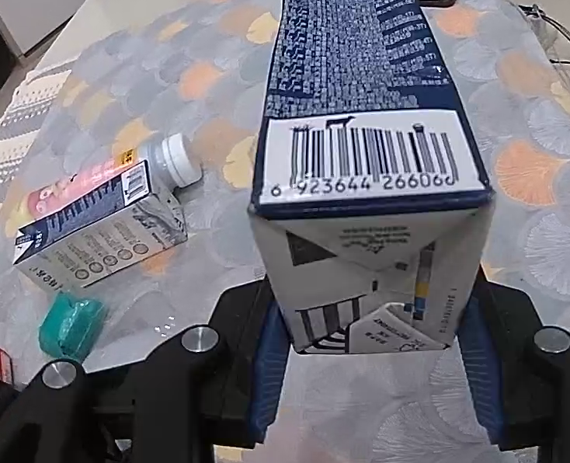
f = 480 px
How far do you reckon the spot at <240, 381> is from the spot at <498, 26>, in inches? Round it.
Just about 16 in.
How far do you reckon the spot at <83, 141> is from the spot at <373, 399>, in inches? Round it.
Just about 15 in.
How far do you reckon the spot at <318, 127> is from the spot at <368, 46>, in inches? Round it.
Just about 1 in.
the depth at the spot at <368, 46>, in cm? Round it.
Maybe 9 cm.
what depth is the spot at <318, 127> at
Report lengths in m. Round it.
Roughly 0.08 m from the viewpoint.
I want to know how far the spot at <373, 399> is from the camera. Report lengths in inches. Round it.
It's 9 in away.
